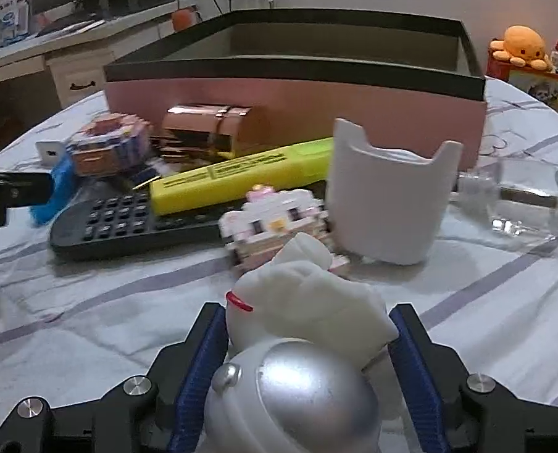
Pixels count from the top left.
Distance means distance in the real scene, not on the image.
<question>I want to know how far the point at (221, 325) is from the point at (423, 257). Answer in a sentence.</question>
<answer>A straight line from the point at (221, 325) to the point at (423, 257) would be 92 millimetres long.</answer>
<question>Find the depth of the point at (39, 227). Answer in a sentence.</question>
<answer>Along the camera's viewing axis, the point at (39, 227) is 201 millimetres out.</answer>
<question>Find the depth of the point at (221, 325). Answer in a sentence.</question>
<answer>In camera coordinates, the point at (221, 325) has a depth of 105 millimetres.</answer>
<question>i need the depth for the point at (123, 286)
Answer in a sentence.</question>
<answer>By my estimate, the point at (123, 286) is 160 millimetres from the camera.</answer>
